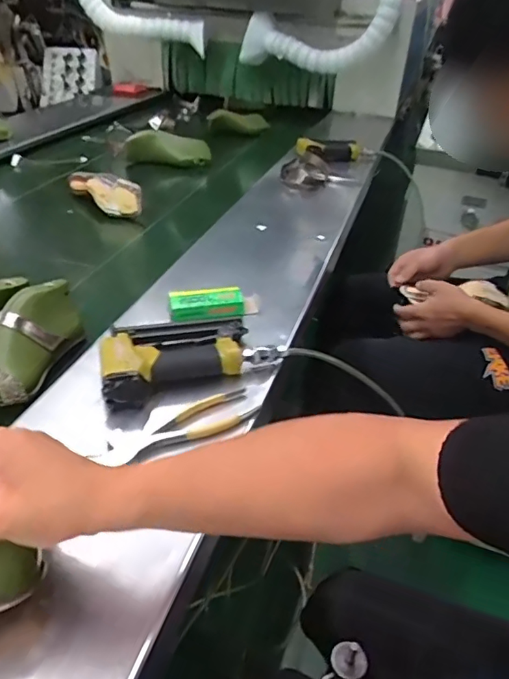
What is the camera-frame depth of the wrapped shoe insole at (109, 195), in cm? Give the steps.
Edge pixels: (68, 179), (141, 207)
Real size parallel to the image plane ≈ 17.7 cm
Size in pixels = √((141 - 68)² + (207 - 179)²) = 78 px
Focal length ≈ 520 px
Depth = focal length × real size / size in pixels = 520 × 17.7 / 78 = 118.0 cm
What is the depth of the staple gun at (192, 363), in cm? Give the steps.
Edge pixels: (99, 370), (283, 355)
Real size parallel to the image plane ≈ 23.8 cm
Size in pixels = √((283 - 99)² + (370 - 355)²) = 185 px
Depth = focal length × real size / size in pixels = 520 × 23.8 / 185 = 66.9 cm
